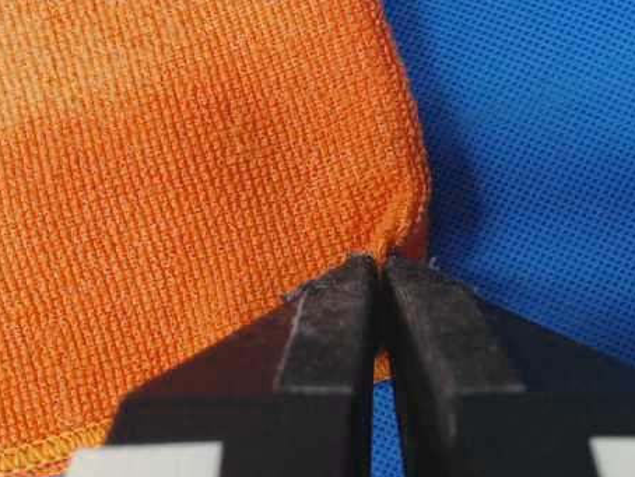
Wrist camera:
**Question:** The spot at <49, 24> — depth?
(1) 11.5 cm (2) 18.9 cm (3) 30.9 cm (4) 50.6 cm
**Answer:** (2) 18.9 cm

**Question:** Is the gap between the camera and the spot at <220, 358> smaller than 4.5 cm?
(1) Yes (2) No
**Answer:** (2) No

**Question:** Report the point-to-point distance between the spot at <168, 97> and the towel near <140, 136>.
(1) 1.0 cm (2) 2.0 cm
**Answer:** (1) 1.0 cm

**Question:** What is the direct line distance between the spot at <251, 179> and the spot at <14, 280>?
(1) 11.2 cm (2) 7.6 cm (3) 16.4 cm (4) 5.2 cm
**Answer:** (4) 5.2 cm

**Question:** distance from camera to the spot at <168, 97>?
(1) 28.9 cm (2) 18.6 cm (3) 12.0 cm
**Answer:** (2) 18.6 cm

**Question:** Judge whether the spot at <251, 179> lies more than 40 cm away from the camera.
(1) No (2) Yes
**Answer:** (1) No

